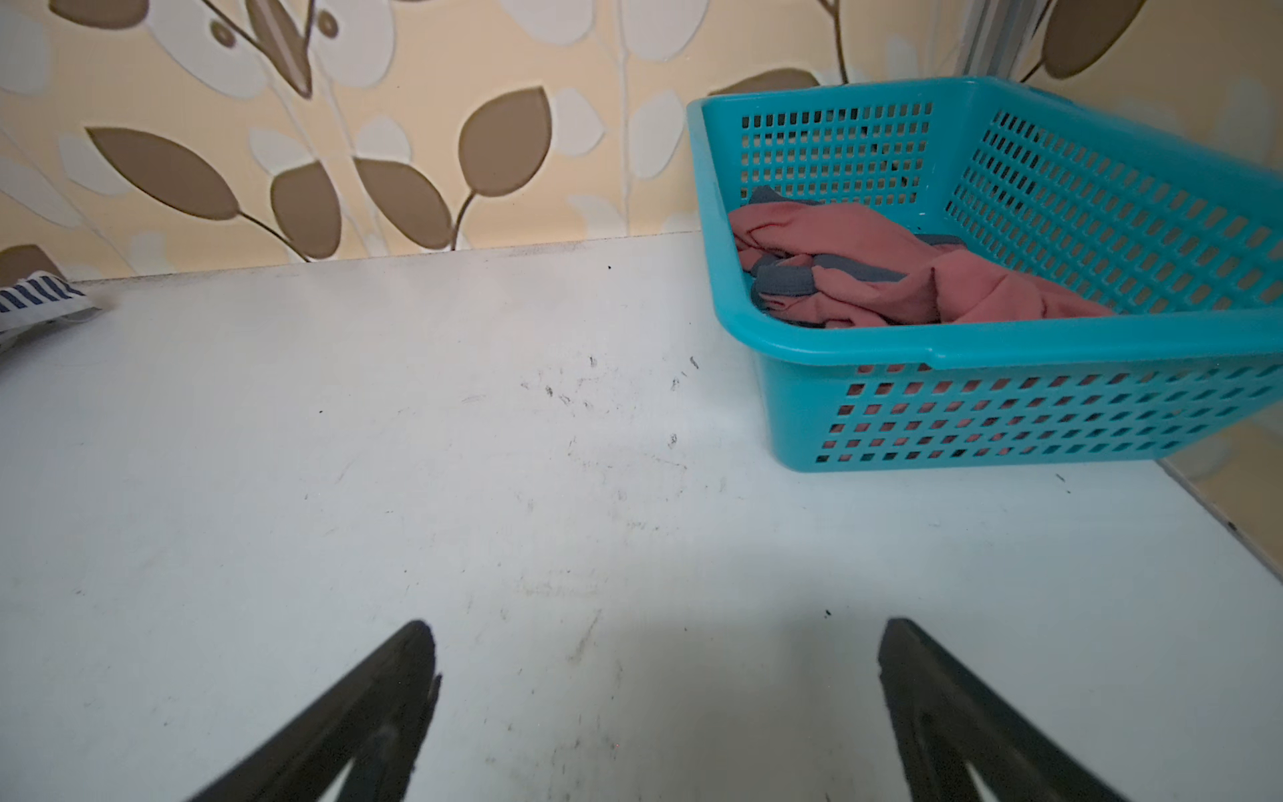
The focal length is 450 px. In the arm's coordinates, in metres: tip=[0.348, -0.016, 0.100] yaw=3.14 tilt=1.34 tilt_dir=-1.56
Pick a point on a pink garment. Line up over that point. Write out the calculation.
Pink garment: at (955, 288)
Going straight down, the gripper lands at: (660, 767)
Gap right in the image ≈ 0.150 m
Gap up in the image ≈ 0.155 m
Image right, in the arm's axes = (cos(yaw), sin(yaw)) = (cos(3.14), sin(3.14)) = (-1.000, 0.002)
Image up, in the arm's axes = (-sin(yaw), cos(yaw)) = (-0.002, -1.000)
Move = gap right × image right + gap up × image up = 0.150 × (-1.000, 0.002) + 0.155 × (-0.002, -1.000) = (-0.150, -0.155) m
Goal = tip + move = (0.348, -0.016) + (-0.150, -0.155) = (0.198, -0.171) m
Length of the move = √((-0.150)² + (-0.155)²) = 0.216 m
Already lined up (within 0.02 m)? 0.216 ≥ 0.02, so no
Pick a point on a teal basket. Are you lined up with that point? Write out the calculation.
Teal basket: at (1084, 198)
Going straight down, the gripper lands at: (660, 767)
Gap right in the image ≈ 0.269 m
Gap up in the image ≈ 0.238 m
Image right, in the arm's axes = (cos(yaw), sin(yaw)) = (cos(3.14), sin(3.14)) = (-1.000, 0.002)
Image up, in the arm's axes = (-sin(yaw), cos(yaw)) = (-0.002, -1.000)
Move = gap right × image right + gap up × image up = 0.269 × (-1.000, 0.002) + 0.238 × (-0.002, -1.000) = (-0.269, -0.237) m
Goal = tip + move = (0.348, -0.016) + (-0.269, -0.237) = (0.079, -0.253) m
Length of the move = √((-0.269)² + (-0.237)²) = 0.359 m
Lined up (within 0.02 m)? 0.359 ≥ 0.02, so no
